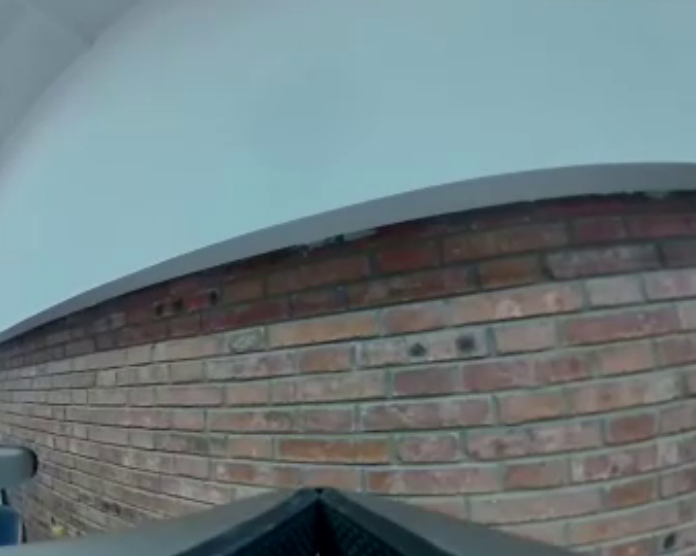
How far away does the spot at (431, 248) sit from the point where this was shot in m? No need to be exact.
0.57 m

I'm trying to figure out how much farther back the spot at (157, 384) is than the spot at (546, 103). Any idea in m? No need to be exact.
0.23 m

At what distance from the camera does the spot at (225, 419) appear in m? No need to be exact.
0.59 m

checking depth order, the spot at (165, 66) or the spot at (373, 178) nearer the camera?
The spot at (373, 178)

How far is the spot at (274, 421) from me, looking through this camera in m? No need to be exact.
0.56 m

